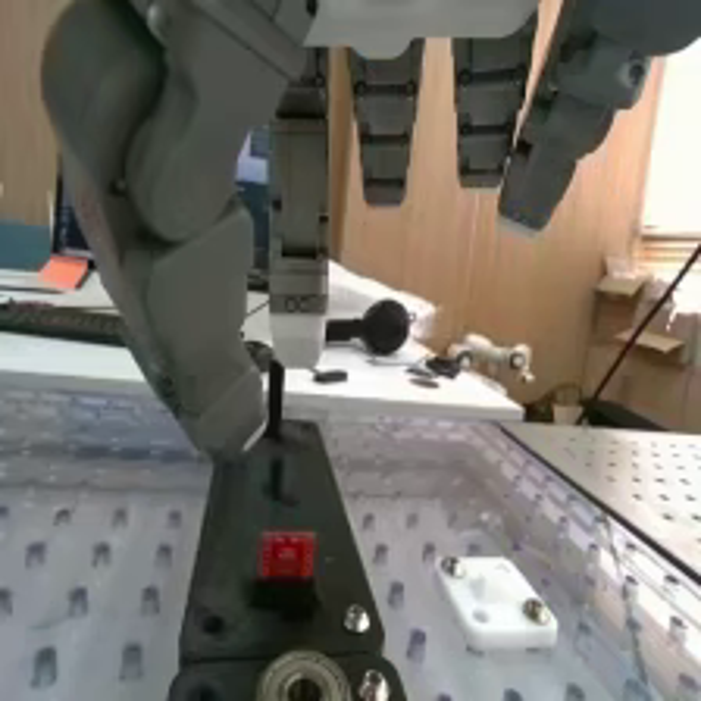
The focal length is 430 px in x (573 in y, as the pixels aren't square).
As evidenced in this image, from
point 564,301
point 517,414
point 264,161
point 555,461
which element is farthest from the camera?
point 564,301

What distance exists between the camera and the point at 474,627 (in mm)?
161

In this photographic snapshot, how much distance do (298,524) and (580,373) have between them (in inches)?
131.94

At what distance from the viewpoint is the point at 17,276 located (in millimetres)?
1170

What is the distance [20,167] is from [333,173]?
5.658ft

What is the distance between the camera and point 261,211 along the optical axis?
0.98 meters

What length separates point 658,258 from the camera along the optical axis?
9.546 ft

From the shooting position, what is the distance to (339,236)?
100.68 inches

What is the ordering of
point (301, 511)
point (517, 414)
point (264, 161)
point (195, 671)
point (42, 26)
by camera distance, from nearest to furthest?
point (195, 671)
point (301, 511)
point (517, 414)
point (264, 161)
point (42, 26)

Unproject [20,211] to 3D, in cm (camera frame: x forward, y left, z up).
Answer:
(232.7, 183.2, 56.9)

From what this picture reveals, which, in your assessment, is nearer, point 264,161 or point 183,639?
point 183,639

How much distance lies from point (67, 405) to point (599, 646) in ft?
1.14

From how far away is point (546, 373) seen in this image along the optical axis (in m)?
3.05

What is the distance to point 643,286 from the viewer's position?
2776 millimetres

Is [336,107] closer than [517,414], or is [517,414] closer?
[517,414]

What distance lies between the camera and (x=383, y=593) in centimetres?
18.2

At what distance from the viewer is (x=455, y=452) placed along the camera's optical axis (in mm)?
338

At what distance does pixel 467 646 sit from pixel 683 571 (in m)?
0.15

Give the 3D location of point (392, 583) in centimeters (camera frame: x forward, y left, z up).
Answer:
(18.7, -1.6, -7.7)

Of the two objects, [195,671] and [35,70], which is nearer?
[195,671]

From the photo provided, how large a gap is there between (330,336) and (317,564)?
33.80 inches

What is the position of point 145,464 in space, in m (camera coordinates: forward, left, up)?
(0.254, 0.125, -0.052)

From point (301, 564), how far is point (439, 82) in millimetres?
2764
